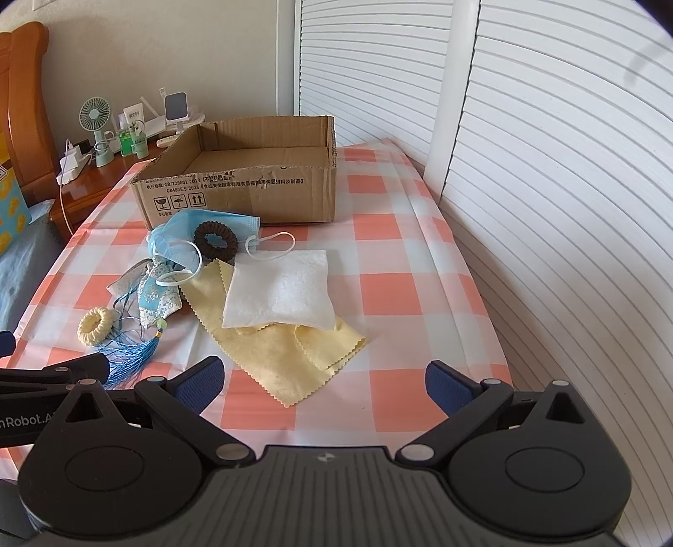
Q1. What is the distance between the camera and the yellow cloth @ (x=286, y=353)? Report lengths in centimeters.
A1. Depth: 25.5 centimeters.

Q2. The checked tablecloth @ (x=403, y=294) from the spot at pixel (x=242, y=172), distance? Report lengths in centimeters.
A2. It comes to 21.6 centimeters.

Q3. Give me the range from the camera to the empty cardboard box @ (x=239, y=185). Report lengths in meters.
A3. Depth: 0.332 meters.

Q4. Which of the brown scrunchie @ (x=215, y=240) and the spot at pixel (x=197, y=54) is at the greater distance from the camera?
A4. The spot at pixel (x=197, y=54) sits farther back.

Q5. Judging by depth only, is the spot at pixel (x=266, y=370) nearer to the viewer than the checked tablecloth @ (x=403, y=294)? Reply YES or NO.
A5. YES.

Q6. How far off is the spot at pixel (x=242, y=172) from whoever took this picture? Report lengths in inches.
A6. 12.6 inches or so.

